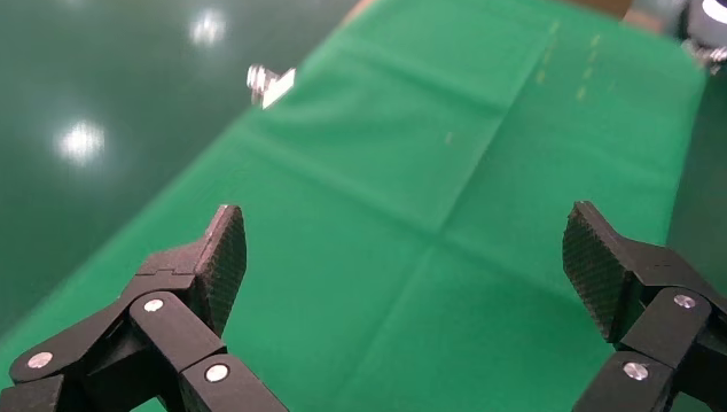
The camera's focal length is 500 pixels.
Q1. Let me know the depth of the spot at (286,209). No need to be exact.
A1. Maybe 62 cm.

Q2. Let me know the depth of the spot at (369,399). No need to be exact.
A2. Maybe 51 cm.

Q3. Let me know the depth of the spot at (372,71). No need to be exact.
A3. Maybe 79 cm.

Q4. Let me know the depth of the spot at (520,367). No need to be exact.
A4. Maybe 55 cm.

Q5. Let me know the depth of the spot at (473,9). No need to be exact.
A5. Maybe 92 cm.

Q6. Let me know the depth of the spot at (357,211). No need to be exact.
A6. Maybe 63 cm.

